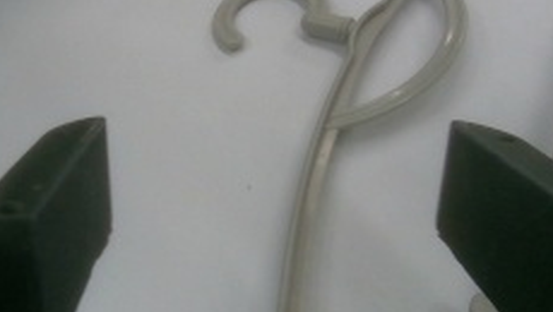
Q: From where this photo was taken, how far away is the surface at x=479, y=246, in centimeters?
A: 9.5 centimeters
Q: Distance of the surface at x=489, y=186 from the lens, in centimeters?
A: 9.2 centimeters
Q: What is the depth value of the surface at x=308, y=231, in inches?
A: 8.5 inches
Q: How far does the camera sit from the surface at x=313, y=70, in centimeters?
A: 26.8 centimeters
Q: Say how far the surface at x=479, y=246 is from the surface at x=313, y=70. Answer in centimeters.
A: 18.4 centimeters
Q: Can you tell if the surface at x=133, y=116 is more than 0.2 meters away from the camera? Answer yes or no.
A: Yes
